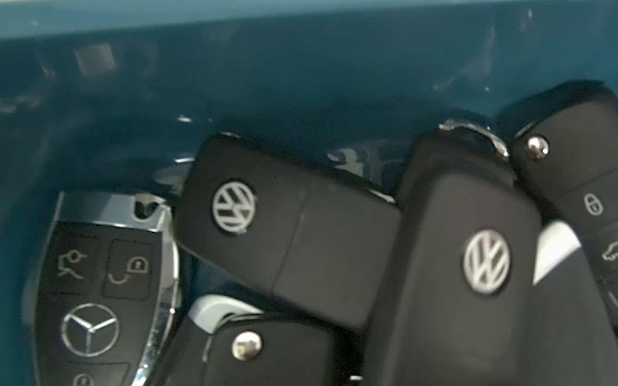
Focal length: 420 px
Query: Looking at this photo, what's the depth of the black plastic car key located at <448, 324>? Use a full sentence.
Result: In camera coordinates, the black plastic car key located at <448, 324> has a depth of 8.0 centimeters.
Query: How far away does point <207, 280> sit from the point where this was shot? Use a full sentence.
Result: Point <207, 280> lies at roughly 12.0 centimeters from the camera.
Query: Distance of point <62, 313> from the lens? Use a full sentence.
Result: The range from the camera to point <62, 313> is 11.4 centimeters.
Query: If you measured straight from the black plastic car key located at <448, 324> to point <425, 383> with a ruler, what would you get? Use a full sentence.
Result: The 3D distance between the black plastic car key located at <448, 324> and point <425, 383> comes to 1.2 centimeters.
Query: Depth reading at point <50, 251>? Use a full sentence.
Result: Point <50, 251> has a depth from the camera of 11.3 centimeters.
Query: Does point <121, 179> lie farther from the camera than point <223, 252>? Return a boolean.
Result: true
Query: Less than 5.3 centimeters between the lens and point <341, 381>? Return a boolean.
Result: false
